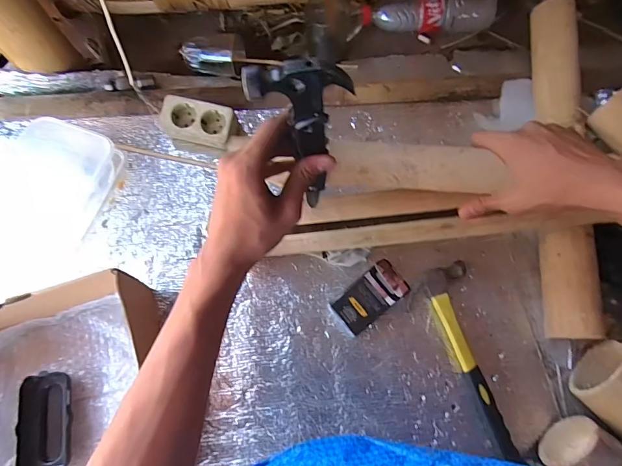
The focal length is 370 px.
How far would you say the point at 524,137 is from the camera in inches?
14.39

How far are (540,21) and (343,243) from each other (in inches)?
19.58

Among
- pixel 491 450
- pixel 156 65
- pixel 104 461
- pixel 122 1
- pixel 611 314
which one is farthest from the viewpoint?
pixel 156 65

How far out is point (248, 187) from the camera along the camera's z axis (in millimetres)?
287

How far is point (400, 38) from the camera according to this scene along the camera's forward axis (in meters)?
0.67

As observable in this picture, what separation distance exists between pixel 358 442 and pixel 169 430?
0.455 feet

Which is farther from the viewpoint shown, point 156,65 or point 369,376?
point 156,65

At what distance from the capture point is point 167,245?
20.91 inches

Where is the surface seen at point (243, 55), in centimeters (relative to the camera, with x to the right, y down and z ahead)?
(-11.8, -31.3, 65.0)

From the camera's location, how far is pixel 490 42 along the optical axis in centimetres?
67.3

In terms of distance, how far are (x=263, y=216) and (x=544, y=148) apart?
27.2cm

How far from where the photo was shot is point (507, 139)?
0.38 m

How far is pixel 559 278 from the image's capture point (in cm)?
46.5

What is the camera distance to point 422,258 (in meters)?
0.53

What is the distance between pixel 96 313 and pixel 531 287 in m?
0.58

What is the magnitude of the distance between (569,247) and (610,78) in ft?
1.16

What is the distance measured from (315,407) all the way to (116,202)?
40.4 centimetres

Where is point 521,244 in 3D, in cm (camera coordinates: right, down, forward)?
(29.8, 1.6, 52.1)

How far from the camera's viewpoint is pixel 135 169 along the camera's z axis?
56.2 cm

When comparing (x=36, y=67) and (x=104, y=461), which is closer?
(x=104, y=461)

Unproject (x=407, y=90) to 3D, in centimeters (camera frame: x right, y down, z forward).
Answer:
(15.7, -23.3, 60.2)

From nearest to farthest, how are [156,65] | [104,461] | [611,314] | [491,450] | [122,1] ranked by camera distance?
1. [104,461]
2. [491,450]
3. [611,314]
4. [122,1]
5. [156,65]

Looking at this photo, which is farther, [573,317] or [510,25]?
[510,25]
